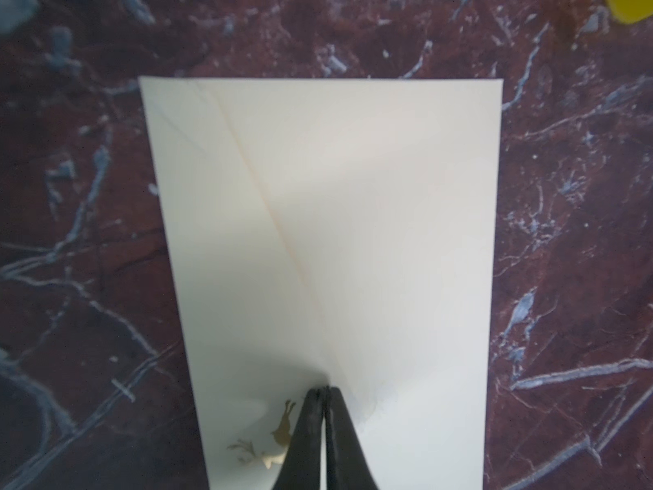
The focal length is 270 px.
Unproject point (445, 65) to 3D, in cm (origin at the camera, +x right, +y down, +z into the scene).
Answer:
(3.8, -5.4, 8.9)

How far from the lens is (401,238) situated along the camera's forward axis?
0.311 ft

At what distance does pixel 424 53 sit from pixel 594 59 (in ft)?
0.223

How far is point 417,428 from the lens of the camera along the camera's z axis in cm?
11.0

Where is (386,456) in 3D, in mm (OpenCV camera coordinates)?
(24, 78, 109)

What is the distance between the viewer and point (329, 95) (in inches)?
3.24

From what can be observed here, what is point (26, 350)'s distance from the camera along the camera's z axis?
0.076m

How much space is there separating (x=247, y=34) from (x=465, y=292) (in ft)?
0.351

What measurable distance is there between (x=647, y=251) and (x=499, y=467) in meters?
0.111

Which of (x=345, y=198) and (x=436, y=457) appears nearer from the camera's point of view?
(x=345, y=198)

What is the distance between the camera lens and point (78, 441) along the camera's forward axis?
8.3 centimetres

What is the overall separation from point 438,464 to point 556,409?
61 millimetres

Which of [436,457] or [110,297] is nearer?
[110,297]

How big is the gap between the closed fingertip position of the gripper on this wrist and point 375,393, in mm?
21

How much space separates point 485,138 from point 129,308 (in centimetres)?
12.6

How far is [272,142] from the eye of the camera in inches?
3.18

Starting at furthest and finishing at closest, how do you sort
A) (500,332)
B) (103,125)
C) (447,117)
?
(500,332), (447,117), (103,125)

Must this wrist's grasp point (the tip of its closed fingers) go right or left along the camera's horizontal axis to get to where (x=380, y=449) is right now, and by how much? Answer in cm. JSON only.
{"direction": "right", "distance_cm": 2.3}

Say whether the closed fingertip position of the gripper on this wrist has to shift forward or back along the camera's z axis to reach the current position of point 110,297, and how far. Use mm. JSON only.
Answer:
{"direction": "back", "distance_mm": 17}

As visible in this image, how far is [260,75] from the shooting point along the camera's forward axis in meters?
0.078

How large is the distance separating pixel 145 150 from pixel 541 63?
5.16 inches

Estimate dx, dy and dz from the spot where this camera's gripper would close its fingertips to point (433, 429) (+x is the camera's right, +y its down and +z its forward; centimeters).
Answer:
(4.5, 2.0, 1.7)

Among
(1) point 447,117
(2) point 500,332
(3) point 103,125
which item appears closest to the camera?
(3) point 103,125

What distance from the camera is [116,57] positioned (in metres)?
0.070

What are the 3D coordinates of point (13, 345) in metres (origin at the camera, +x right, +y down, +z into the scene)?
(-0.087, 0.026, 0.075)

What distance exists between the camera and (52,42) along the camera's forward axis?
66mm

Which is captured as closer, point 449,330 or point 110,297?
point 110,297
